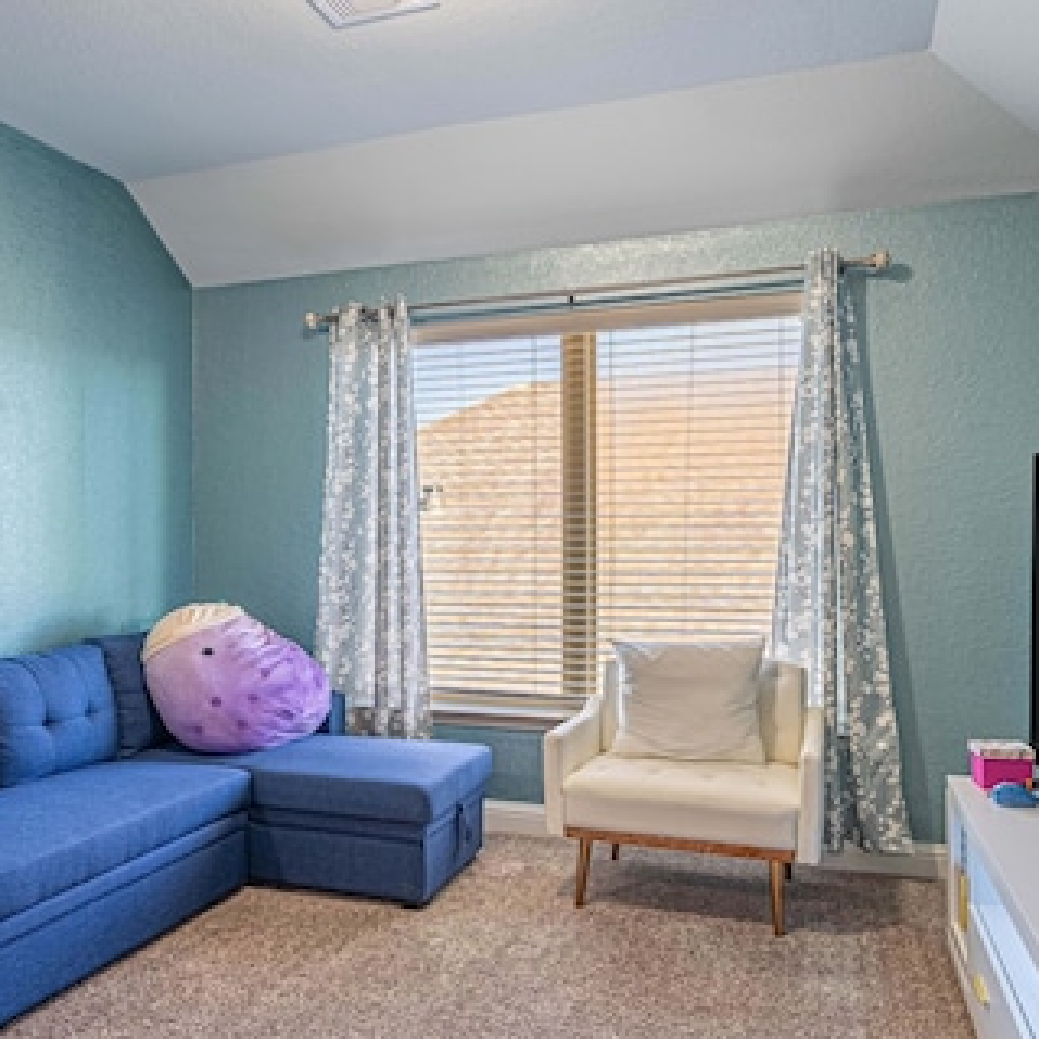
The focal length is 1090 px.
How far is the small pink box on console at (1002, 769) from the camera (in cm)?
282.4
